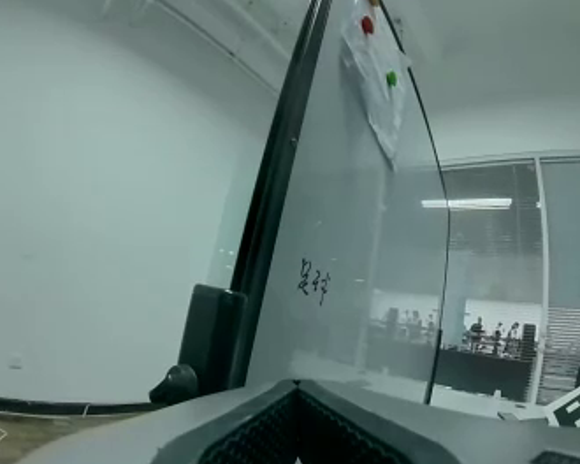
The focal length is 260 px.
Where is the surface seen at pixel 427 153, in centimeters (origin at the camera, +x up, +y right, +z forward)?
(22.6, 38.7, 68.6)

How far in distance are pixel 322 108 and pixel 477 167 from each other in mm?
2069

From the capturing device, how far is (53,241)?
1359 mm

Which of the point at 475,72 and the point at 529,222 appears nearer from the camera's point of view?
the point at 529,222

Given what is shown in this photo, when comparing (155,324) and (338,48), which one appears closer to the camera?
(338,48)

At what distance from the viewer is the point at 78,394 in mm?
1329

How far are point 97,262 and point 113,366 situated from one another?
747 millimetres

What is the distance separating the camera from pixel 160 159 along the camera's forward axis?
75.98 inches

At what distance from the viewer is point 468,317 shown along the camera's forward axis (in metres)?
1.455

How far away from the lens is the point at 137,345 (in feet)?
5.600

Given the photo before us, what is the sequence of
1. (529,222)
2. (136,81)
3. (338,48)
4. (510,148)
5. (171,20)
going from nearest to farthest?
(338,48) → (529,222) → (510,148) → (136,81) → (171,20)

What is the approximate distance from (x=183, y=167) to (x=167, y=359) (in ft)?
5.086

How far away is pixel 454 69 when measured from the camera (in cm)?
207.6

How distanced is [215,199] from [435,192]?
187.7 centimetres

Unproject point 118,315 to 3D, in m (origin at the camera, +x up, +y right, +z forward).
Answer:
(-0.572, -1.212, 1.630)

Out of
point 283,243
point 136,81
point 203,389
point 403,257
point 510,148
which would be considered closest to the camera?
point 203,389

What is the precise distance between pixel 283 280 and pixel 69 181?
1.951 m

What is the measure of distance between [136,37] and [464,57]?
2918mm

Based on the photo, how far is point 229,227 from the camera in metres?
2.391

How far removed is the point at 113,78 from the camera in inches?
64.58

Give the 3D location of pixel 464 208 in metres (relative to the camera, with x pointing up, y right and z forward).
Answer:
(0.188, 1.257, 1.702)

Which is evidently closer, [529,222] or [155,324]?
[529,222]

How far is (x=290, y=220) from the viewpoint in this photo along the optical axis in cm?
18.7
